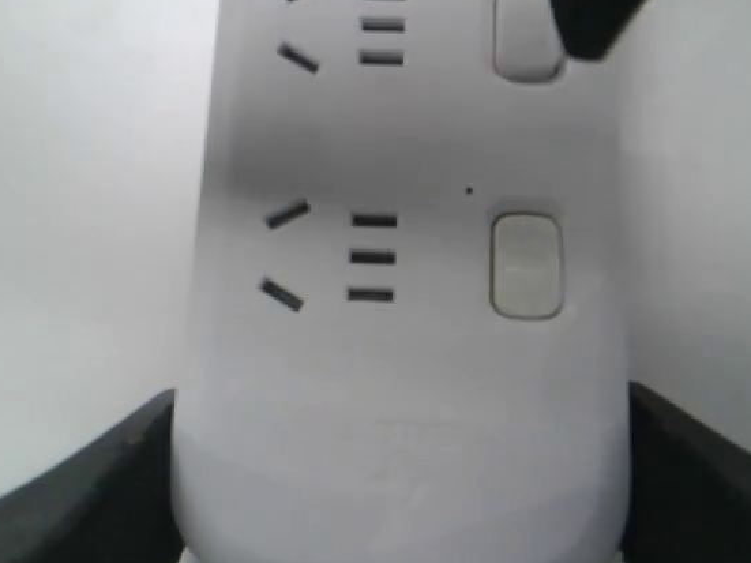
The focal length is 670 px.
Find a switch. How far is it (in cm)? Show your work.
Pixel: (525, 262)
Edge pixels: (526, 214), (526, 318)
Size in pixels = 318 − 214 = 104 px
Physical size ≈ 1.6 cm
Distance from the camera = focal length × physical size / size in pixels = 670 × 1.6 / 104 = 10.3 cm
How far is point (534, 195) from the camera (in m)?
0.105
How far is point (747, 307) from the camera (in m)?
0.137
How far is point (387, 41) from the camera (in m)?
0.112
